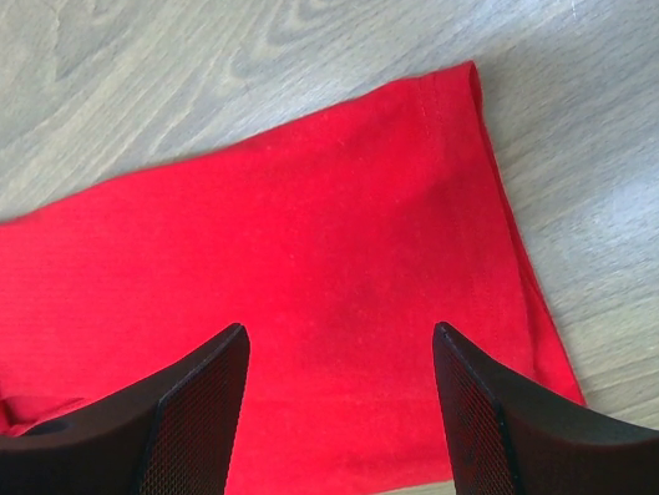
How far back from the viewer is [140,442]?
3.01 inches

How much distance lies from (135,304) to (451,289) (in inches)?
7.16

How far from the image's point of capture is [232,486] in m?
0.309

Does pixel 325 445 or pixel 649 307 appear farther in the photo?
pixel 325 445

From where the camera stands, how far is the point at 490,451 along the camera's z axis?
81mm

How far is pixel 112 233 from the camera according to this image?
0.898ft

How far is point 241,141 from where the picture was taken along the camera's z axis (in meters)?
0.229

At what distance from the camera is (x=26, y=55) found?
0.255 m

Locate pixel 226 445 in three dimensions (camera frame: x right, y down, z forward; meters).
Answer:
(-0.026, 0.050, 0.122)

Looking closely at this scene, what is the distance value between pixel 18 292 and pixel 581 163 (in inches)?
12.85

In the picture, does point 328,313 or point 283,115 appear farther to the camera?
point 328,313

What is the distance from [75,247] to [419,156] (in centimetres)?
20.6

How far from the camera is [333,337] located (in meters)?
0.243

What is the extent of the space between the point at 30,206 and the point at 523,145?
269 mm

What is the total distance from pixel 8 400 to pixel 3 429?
0.068ft

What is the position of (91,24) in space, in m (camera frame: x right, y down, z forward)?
(-0.110, -0.103, 0.236)

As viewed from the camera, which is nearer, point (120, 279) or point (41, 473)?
point (41, 473)

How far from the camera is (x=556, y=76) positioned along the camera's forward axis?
0.578ft

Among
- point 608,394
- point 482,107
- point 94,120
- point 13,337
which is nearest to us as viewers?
point 482,107

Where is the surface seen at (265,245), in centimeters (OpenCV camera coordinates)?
(-3.1, -0.1, 24.1)

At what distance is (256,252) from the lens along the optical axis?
0.244m

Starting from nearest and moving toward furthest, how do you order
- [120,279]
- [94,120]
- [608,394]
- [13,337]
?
[608,394], [94,120], [120,279], [13,337]

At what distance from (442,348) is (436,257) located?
3.37 inches
